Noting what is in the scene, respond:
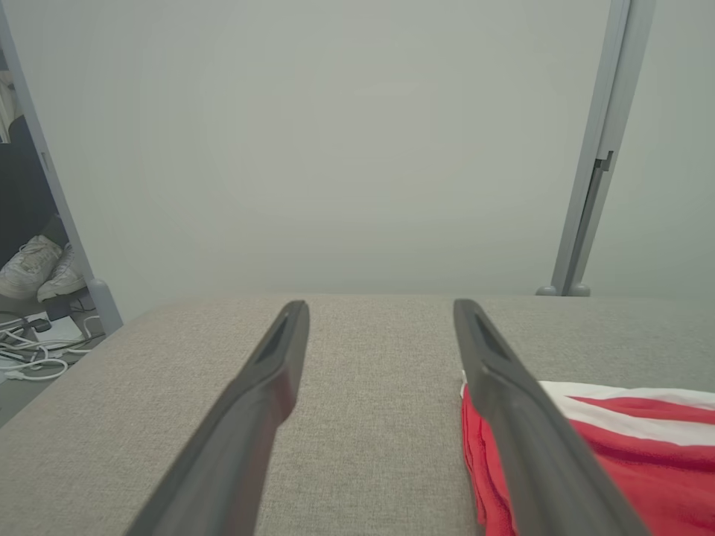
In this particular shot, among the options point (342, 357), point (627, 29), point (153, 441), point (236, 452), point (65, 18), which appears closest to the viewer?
point (236, 452)

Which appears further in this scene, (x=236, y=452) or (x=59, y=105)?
(x=59, y=105)

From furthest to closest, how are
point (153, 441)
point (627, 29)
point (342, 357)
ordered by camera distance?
point (627, 29), point (342, 357), point (153, 441)

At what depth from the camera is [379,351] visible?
0.34m

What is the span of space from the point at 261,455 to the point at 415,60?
2.129 ft

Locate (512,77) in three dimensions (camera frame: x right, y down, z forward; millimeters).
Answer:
(254, -313, 581)

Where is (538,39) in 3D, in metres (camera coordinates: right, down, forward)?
(0.285, -0.362, 0.557)

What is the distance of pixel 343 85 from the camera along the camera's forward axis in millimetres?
616

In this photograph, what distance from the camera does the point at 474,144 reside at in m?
0.63

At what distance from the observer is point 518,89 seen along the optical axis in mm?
588

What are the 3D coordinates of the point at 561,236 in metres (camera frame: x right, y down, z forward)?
(0.399, -0.063, 0.678)

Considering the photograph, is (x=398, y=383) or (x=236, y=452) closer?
(x=236, y=452)

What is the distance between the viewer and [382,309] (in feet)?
1.36

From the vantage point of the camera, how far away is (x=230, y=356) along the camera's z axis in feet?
1.14

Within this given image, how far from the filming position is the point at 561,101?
58.6 centimetres

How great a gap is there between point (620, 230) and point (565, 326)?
444 millimetres

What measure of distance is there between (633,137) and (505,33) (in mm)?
290

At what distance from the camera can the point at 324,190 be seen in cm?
69.2

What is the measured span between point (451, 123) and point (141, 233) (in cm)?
63.4

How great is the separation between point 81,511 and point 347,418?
16.9 centimetres

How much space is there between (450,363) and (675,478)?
169 millimetres

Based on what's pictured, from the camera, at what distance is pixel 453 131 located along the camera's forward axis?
625mm

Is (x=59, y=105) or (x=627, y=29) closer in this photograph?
(x=627, y=29)
